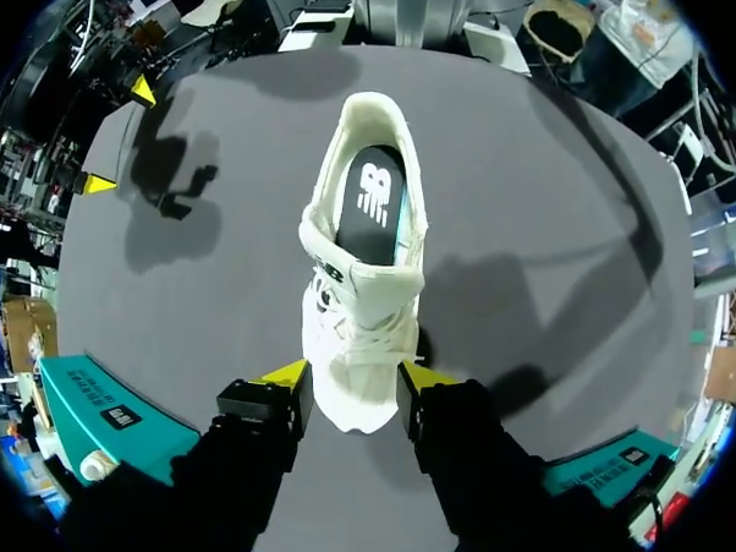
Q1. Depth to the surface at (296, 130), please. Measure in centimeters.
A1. 28.6

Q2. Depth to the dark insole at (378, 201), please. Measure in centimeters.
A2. 22.7

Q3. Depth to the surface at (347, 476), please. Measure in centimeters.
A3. 24.1

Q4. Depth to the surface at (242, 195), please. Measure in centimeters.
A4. 28.0

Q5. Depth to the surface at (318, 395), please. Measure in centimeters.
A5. 21.0

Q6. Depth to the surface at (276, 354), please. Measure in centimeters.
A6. 26.1

